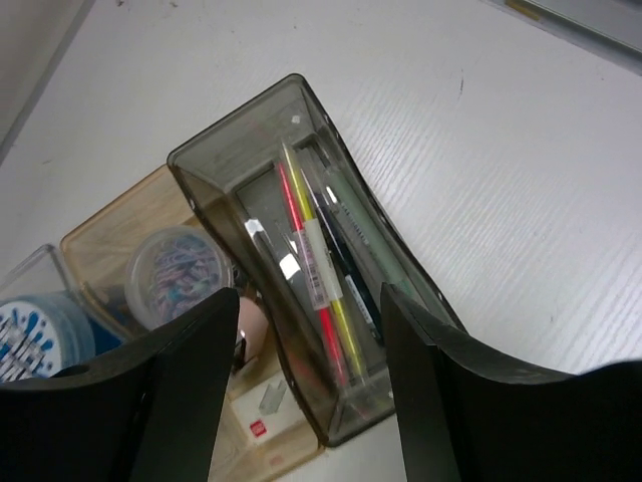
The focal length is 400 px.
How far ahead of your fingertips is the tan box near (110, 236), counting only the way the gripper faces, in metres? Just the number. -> 0.059
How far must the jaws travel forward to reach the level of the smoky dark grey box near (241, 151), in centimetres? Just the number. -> 10.3
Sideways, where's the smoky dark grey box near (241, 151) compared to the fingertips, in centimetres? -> left by 4.1
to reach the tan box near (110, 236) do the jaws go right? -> No
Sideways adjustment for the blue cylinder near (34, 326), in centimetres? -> left by 14.1
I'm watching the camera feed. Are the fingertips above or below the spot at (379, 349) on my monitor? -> Above
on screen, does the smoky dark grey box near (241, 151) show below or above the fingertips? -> Above
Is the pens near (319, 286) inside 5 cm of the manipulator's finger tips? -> No
